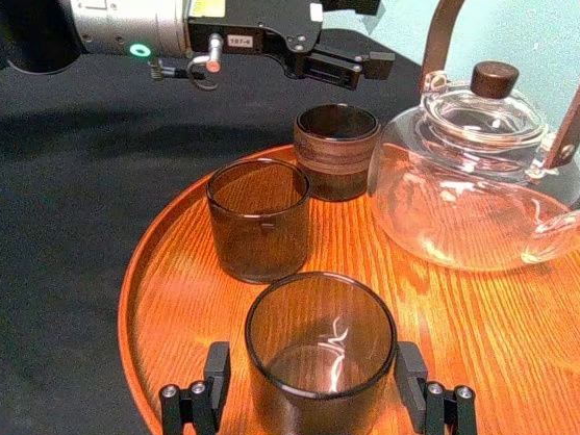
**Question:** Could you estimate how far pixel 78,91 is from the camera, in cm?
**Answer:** 56.1

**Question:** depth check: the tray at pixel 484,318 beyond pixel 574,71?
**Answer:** no

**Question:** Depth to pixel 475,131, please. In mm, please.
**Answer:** 246

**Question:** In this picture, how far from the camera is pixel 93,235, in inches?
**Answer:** 12.7

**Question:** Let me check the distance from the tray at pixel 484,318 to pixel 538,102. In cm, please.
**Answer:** 32.9

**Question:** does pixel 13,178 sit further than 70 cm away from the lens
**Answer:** no

